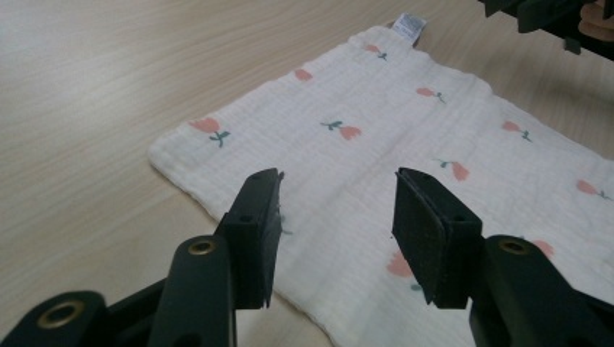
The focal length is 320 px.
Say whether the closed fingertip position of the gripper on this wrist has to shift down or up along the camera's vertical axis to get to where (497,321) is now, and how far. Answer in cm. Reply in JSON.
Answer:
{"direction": "down", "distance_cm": 2.3}

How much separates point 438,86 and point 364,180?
0.156 meters

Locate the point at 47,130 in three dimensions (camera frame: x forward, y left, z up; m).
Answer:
(0.187, 0.156, 0.026)

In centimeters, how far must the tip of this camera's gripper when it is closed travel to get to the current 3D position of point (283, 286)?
6.8

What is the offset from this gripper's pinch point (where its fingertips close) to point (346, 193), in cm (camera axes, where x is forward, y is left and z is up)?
(8.7, -1.6, -0.5)

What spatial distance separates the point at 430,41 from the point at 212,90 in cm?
26.3

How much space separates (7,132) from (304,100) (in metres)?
0.188

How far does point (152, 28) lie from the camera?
27.1 cm

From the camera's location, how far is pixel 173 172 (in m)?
0.184

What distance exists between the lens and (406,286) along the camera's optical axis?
16.9cm

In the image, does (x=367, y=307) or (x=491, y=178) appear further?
(x=491, y=178)

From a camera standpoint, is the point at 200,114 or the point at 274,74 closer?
the point at 200,114

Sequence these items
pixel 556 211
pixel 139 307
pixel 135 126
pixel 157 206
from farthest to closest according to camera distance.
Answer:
1. pixel 556 211
2. pixel 135 126
3. pixel 157 206
4. pixel 139 307

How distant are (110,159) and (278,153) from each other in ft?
0.327

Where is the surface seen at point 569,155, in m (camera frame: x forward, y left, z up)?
(0.272, -0.229, 0.016)

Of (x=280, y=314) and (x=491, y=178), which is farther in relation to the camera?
(x=491, y=178)

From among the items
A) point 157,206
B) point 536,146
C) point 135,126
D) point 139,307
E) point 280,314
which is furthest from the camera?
point 536,146

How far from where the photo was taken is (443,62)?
13.12 inches

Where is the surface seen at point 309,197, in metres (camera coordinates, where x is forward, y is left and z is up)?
(0.193, -0.001, -0.014)

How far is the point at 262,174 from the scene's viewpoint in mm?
103

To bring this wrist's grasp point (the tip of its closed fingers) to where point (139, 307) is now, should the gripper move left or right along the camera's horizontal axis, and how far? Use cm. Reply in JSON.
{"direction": "left", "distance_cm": 4.4}

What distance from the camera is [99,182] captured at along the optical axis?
0.172 m

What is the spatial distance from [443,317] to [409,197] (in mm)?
107

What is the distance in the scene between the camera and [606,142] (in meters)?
0.296

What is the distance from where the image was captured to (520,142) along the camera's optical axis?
0.270 meters

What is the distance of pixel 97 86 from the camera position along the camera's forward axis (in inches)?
8.53

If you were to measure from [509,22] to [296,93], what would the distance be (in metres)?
0.379
